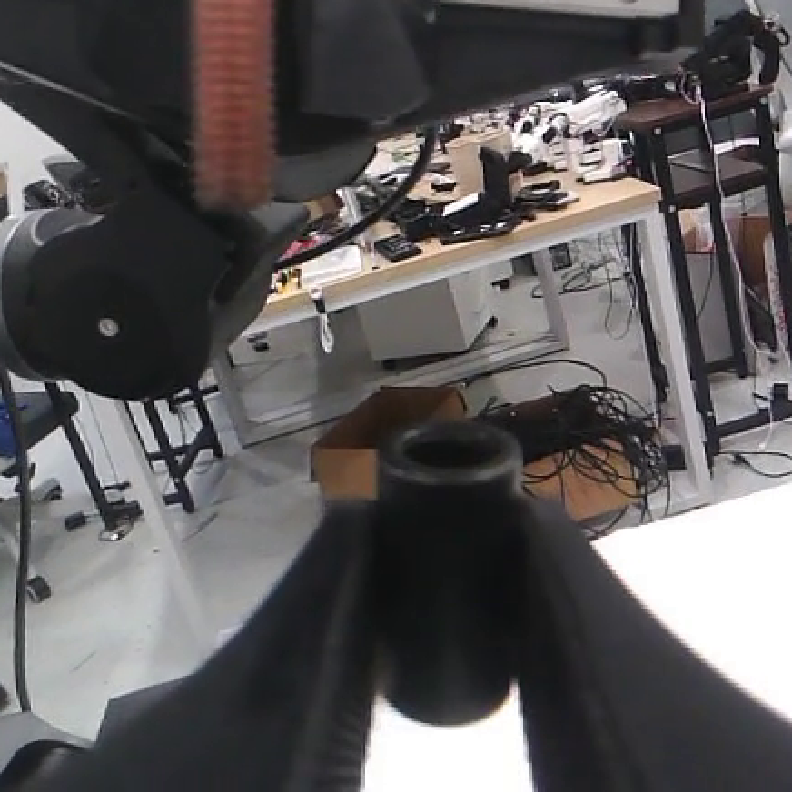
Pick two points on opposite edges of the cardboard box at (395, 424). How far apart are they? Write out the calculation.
Physical size ~ 43.5 cm
Edge pixels: (321, 491), (438, 387)
Size in the image = sqrt((438 - 321)**2 + (491 - 387)**2) = 157 px
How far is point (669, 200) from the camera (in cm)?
196.5
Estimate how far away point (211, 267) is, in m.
0.246
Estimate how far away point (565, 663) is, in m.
0.083
